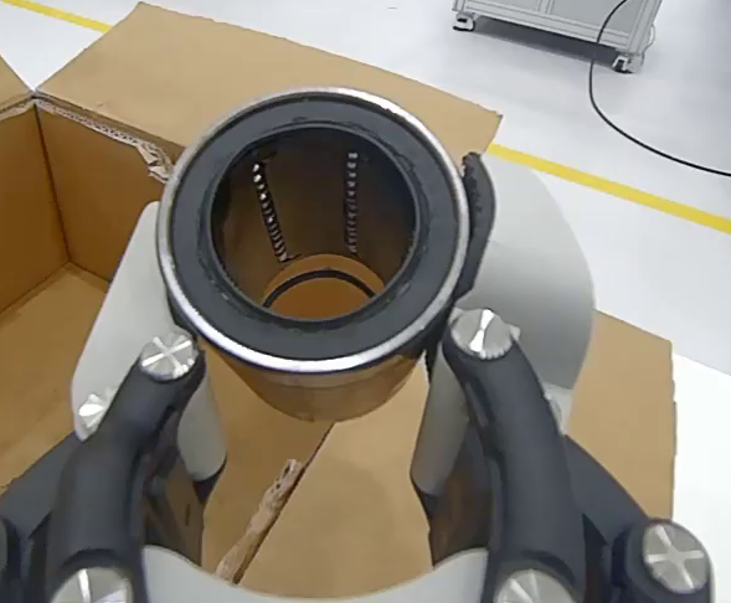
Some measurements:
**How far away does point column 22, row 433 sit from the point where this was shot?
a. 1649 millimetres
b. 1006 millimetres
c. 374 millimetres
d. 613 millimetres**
c. 374 millimetres

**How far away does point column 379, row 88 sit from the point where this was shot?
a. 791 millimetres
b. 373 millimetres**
b. 373 millimetres

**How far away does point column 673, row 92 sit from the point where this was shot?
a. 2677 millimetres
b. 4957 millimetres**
a. 2677 millimetres

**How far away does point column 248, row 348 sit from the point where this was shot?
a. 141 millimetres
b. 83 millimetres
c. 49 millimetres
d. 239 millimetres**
b. 83 millimetres

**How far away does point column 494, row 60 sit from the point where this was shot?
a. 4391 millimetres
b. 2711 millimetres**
b. 2711 millimetres

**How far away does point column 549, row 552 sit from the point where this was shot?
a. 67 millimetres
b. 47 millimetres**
a. 67 millimetres

